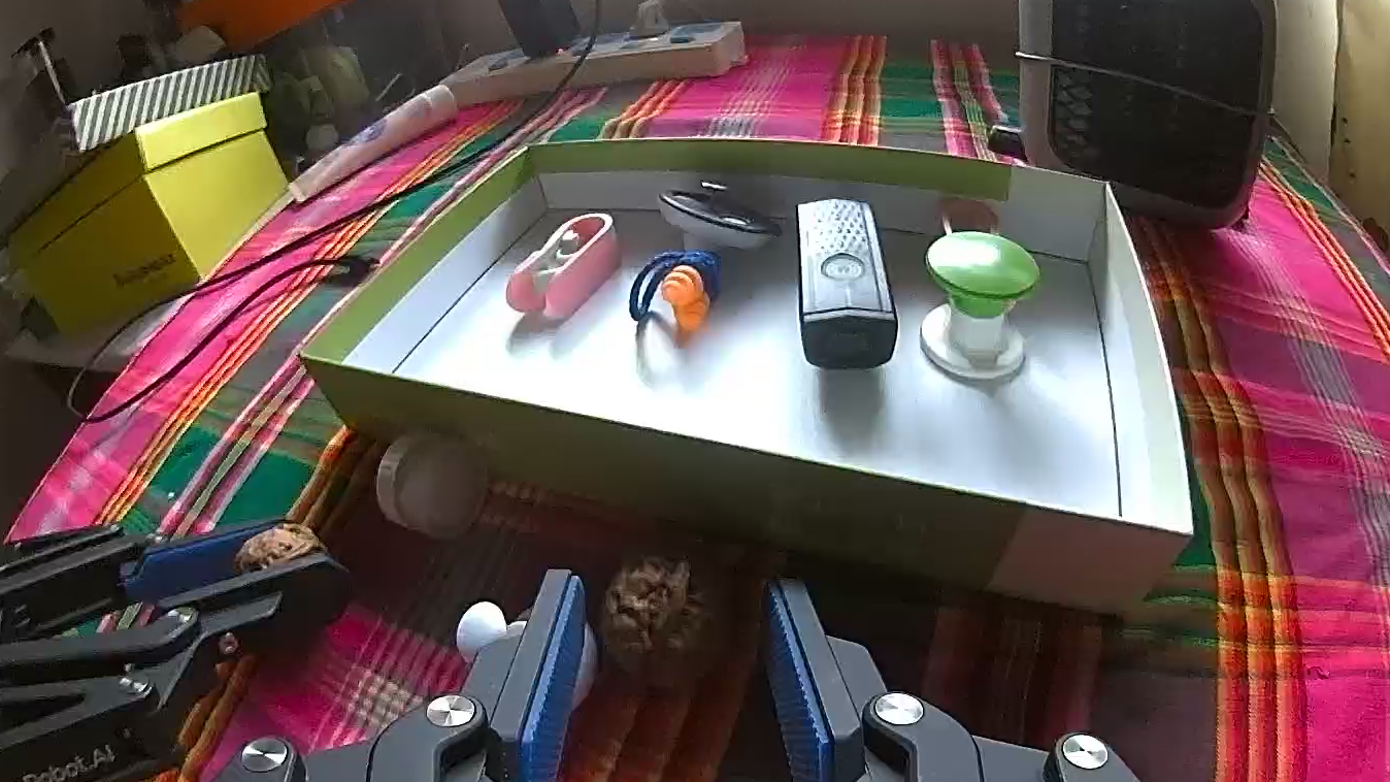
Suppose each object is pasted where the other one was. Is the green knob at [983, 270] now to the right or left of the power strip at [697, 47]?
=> left
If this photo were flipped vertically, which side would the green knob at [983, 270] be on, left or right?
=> right
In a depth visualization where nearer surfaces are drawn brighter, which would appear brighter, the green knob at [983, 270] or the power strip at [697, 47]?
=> the green knob
